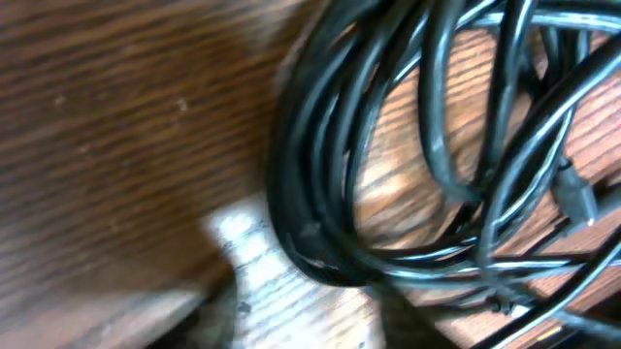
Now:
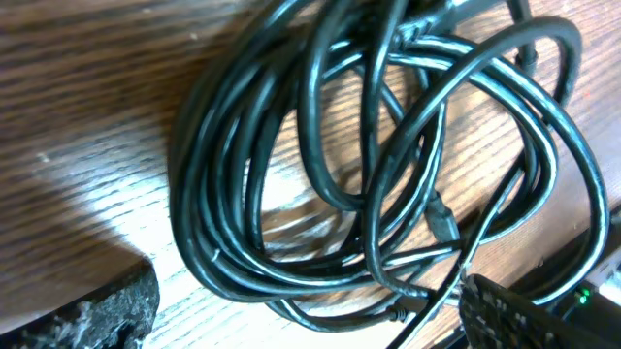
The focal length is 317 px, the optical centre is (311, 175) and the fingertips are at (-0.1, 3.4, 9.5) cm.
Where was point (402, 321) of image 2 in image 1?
[505, 313]
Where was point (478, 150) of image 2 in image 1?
[618, 110]
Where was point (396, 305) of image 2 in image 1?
[499, 297]
